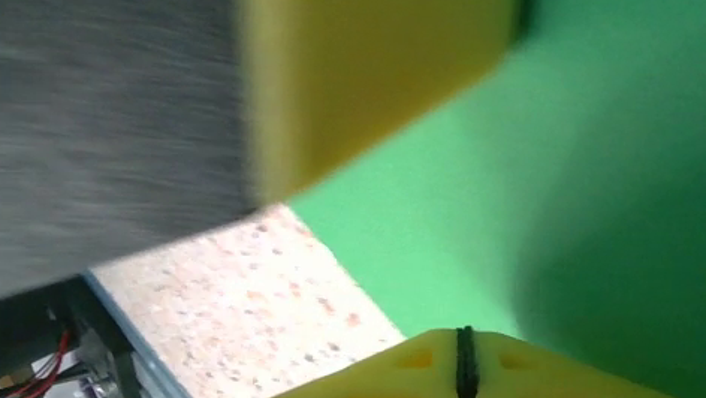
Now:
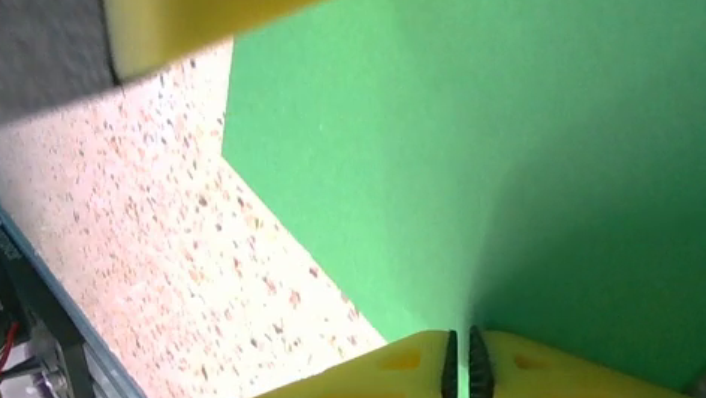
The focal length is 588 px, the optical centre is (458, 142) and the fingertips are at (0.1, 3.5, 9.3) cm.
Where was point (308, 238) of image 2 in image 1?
[366, 265]
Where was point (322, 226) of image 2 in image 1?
[379, 257]
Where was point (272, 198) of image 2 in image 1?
[333, 230]
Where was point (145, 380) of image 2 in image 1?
[196, 388]
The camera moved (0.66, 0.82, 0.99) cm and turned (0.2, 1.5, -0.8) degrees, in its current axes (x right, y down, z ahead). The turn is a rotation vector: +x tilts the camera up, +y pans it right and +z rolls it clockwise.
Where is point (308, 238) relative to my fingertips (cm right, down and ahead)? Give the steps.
Match in image 1: (366, 265)
Lens distortion: small
Corrected for the turn = (366, 265) rotated by (-0.2, -1.5, 0.8) degrees = (348, 266)
Disparity in x = 348 - 308 = 40 px
Pixels from centre = 348 - 458 = -110 px
Depth = (focal length * move right - pixels from centre * move ahead) / disparity = (588 * 0.66 - (-110) * 0.99) / 40 = (388.08 - (-108.9)) / 40 = 496.98 / 40 = 12.4 cm
Right of the camera = (x - centre x) * depth / focal length = (308 - 458) * 12.4 / 588 = -3.2 cm
Down from the camera = (y - centre y) * depth / focal length = (238 - 142) * 12.4 / 588 = 2.0 cm
From the fingertips = (right, down, depth) - fingertips = (-3.2, 2.0, 12.4) - (0.1, 3.5, 9.3) = (-3.3, -1.5, 3.1) cm
Is that point where the fingertips would close? no
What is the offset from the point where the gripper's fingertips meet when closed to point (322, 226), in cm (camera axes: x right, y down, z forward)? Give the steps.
Match in image 1: (379, 257)
Lens distortion: small
Corrected for the turn = (379, 257) rotated by (-0.2, -1.5, 0.8) degrees = (362, 258)
Disparity in x = 362 - 322 = 40 px
Pixels from centre = 362 - 458 = -96 px
Depth = (focal length * move right - pixels from centre * move ahead) / disparity = (588 * 0.66 - (-96) * 0.99) / 40 = (388.08 - (-95.04)) / 40 = 483.12 / 40 = 12.1 cm
Right of the camera = (x - centre x) * depth / focal length = (322 - 458) * 12.1 / 588 = -2.8 cm
Down from the camera = (y - centre y) * depth / focal length = (226 - 142) * 12.1 / 588 = 1.7 cm
From the fingertips = (right, down, depth) - fingertips = (-2.8, 1.7, 12.1) - (0.1, 3.5, 9.3) = (-2.9, -1.8, 2.8) cm
Is that point where the fingertips would close? no
